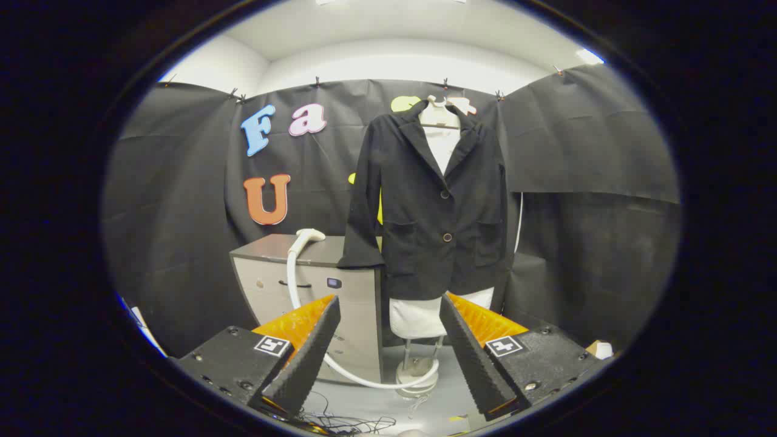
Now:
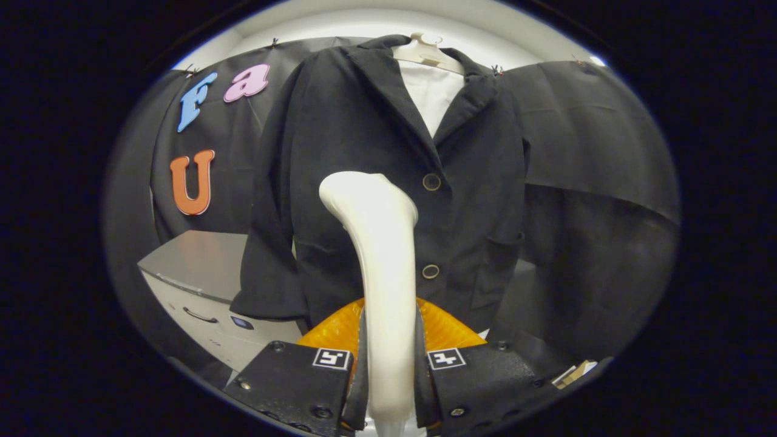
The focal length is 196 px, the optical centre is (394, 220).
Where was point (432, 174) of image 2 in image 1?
[444, 191]
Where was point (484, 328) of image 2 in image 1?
[489, 285]
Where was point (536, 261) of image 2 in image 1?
[545, 257]
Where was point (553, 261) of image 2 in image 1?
[557, 253]
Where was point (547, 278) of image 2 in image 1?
[553, 269]
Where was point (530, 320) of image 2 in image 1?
[544, 307]
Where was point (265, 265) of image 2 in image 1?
[361, 243]
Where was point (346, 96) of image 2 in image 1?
[404, 158]
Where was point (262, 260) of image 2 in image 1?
[359, 241]
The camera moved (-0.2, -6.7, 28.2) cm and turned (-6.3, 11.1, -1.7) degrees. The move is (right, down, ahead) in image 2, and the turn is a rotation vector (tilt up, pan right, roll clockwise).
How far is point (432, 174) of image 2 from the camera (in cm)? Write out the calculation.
In image 1: (444, 191)
Lens distortion: too large to triangulate
Estimated depth ~ 21.4 cm
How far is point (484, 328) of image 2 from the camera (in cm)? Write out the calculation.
In image 1: (489, 285)
Lens distortion: too large to triangulate
Estimated depth ~ 30.0 cm
